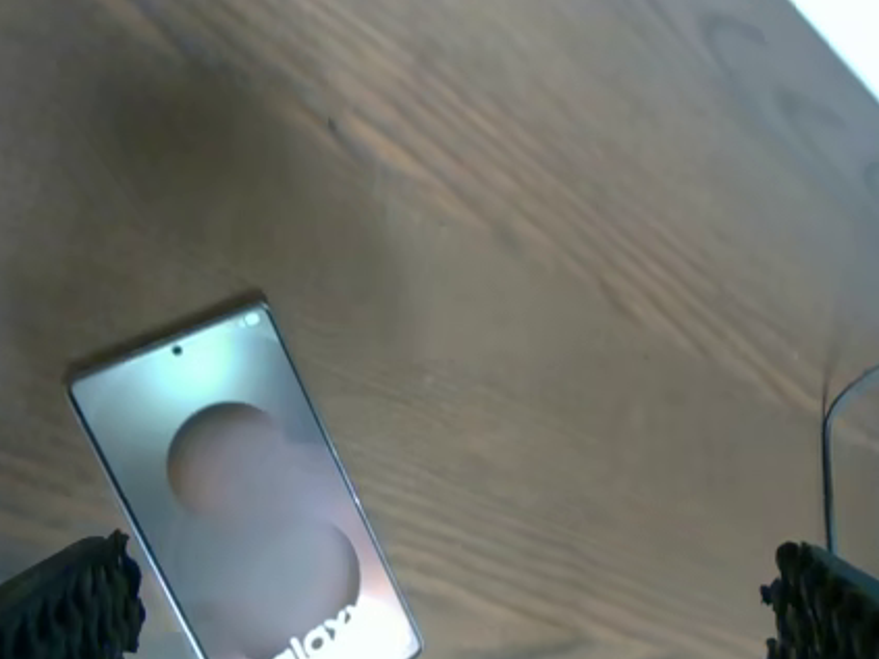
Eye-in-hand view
| the phone at (248, 510) along-axis distance ahead of gripper | 13.4 centimetres. |
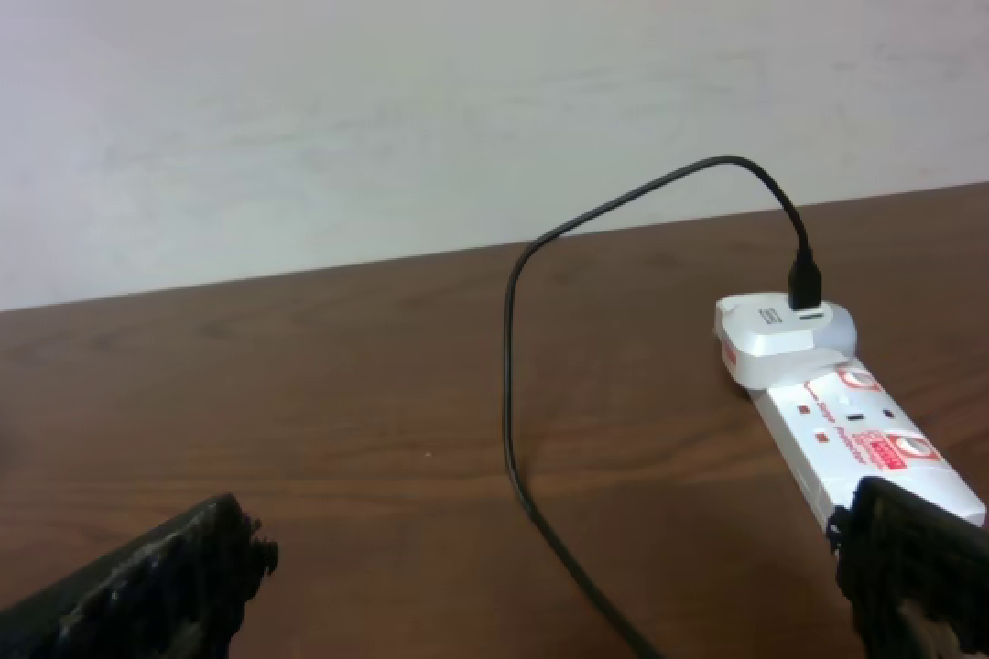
| the socket at (869, 431) along-axis distance ahead of gripper | 17.1 centimetres. |
